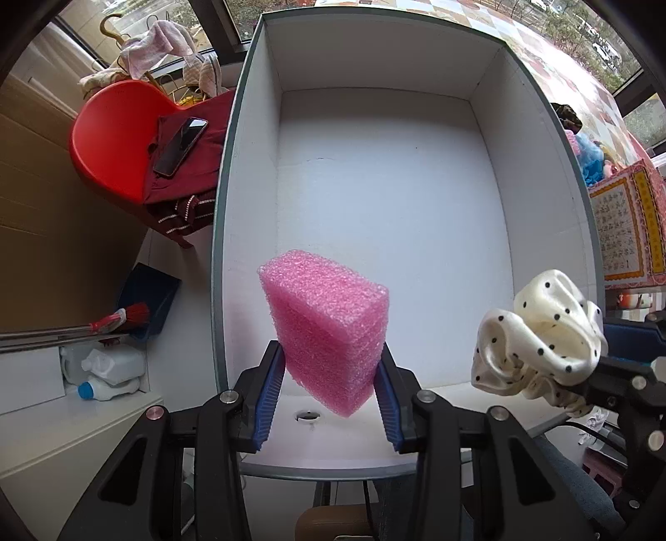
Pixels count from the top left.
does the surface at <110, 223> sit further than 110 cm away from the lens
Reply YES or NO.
NO
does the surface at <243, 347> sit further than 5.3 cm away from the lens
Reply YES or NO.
YES
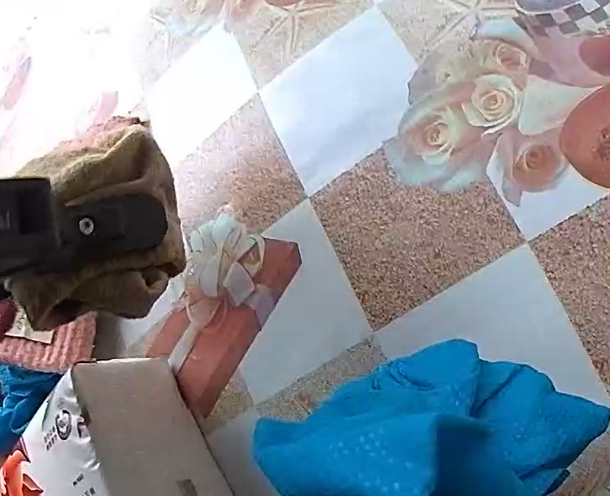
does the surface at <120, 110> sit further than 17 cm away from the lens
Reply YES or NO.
YES
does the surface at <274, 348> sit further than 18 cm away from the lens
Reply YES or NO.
YES
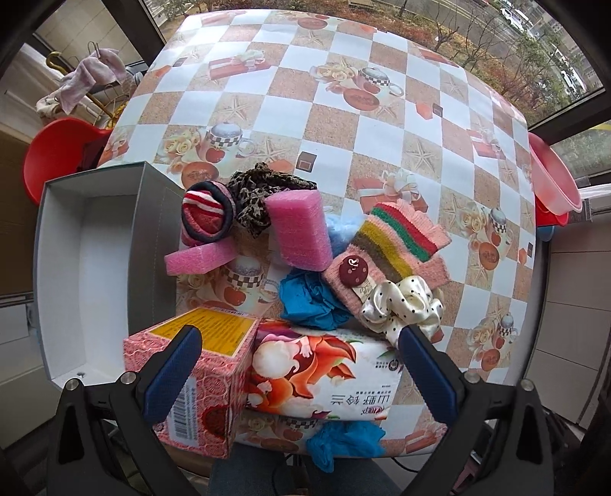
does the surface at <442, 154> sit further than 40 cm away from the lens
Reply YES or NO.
NO
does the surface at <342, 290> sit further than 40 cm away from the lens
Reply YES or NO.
NO
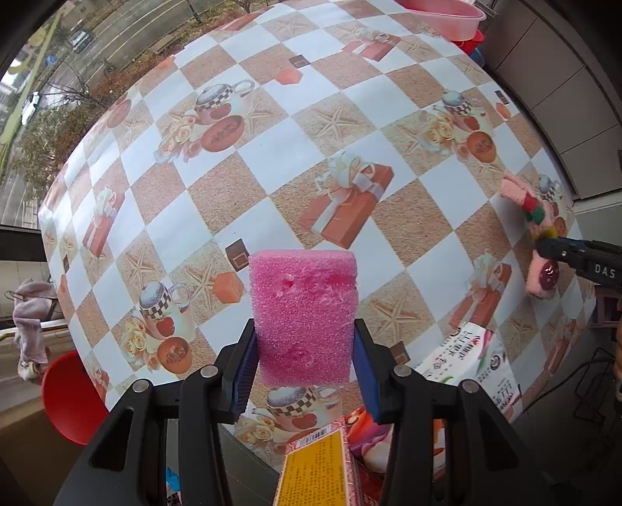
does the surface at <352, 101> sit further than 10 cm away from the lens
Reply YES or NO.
YES
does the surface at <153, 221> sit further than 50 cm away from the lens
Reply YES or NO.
NO
